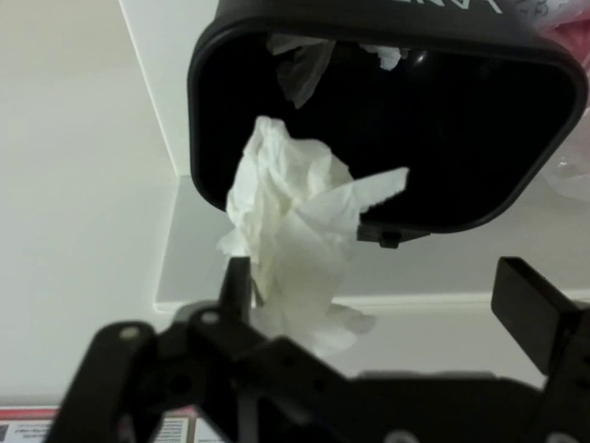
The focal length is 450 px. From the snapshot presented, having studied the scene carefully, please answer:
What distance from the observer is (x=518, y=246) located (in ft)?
1.540

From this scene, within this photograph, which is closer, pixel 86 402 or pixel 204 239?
pixel 86 402

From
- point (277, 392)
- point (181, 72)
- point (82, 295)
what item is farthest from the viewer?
point (82, 295)

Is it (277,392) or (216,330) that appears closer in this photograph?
(277,392)

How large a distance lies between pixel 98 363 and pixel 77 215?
43.8 cm

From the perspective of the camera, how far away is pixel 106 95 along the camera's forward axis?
0.521 m

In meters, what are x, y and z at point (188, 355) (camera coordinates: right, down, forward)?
(-0.027, 0.033, 0.111)

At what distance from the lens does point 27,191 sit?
0.494 metres

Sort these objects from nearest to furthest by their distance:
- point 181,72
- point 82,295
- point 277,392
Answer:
point 277,392, point 181,72, point 82,295

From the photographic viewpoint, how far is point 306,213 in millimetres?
164

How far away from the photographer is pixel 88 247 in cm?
47.5

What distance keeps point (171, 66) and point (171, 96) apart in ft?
0.099

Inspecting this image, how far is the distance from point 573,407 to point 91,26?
1.986ft

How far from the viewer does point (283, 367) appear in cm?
8.9

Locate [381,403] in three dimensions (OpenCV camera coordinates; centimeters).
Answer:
(1.5, 3.2, 7.9)

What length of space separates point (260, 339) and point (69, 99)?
20.23 inches

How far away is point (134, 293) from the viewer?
1.488ft

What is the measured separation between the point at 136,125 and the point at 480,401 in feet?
1.628

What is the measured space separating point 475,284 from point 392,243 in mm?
167

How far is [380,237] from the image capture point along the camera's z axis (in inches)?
13.02

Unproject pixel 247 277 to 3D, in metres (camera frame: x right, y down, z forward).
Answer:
(-0.015, 0.017, 0.141)

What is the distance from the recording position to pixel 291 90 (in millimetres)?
348

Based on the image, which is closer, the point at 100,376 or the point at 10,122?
the point at 100,376
